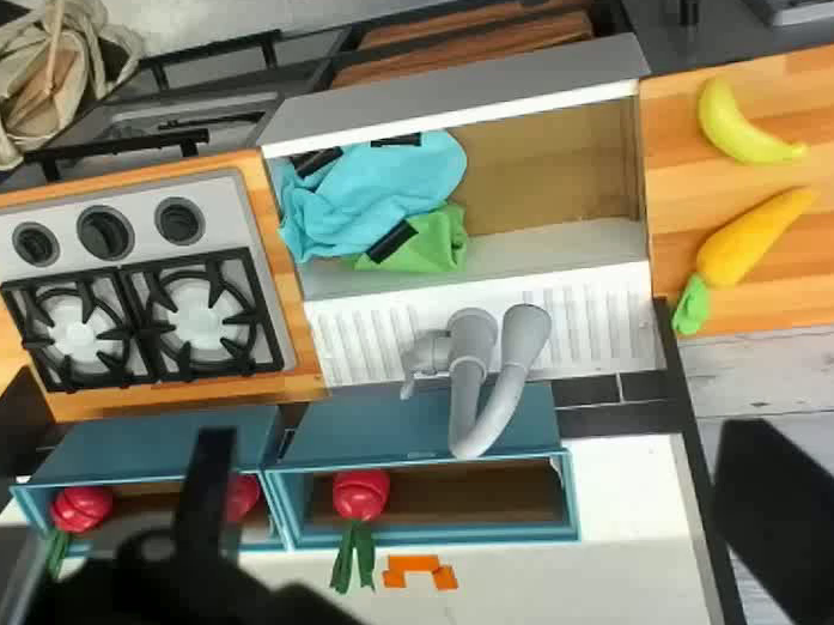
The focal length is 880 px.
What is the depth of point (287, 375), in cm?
94.2
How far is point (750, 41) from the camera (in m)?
0.740
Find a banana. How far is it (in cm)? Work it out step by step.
Pixel: (744, 140)
Endpoints: (699, 96), (781, 162)
Size in pixels = sqrt((781 - 699)**2 + (162 - 96)**2) = 105 px
Physical size ~ 8.2 cm
Depth = focal length * physical size / size in pixels = 880 * 8.2 / 105 = 68.7 cm
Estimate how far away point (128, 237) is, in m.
0.890
